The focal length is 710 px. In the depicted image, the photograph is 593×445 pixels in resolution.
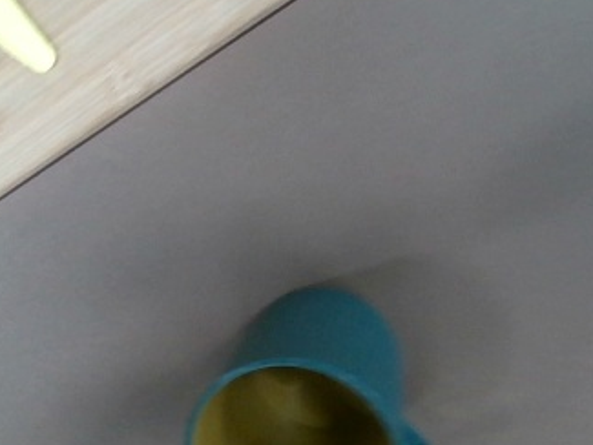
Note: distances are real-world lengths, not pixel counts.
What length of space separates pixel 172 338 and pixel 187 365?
1.6 cm

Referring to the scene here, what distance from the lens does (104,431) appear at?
36.9cm

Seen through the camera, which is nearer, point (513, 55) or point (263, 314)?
point (513, 55)

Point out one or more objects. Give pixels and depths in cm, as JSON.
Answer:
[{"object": "cup", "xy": [298, 436], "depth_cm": 32.7}]

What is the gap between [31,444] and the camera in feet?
1.24

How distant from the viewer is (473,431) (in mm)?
336

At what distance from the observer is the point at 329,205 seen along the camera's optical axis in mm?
326

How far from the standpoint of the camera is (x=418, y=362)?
0.33 meters

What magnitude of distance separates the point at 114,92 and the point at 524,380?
0.23m

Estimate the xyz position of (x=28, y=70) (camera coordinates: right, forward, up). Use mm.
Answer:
(-120, 316, 68)

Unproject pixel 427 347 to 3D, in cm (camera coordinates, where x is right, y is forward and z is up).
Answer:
(6.2, 33.2, -5.9)

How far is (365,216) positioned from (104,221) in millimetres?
127

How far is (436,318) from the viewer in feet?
1.08

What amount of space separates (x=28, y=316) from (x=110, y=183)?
8.7 centimetres

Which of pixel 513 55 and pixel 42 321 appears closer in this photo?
pixel 513 55

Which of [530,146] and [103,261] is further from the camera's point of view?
[103,261]

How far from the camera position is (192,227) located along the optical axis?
0.34 m

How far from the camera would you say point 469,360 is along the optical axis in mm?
330
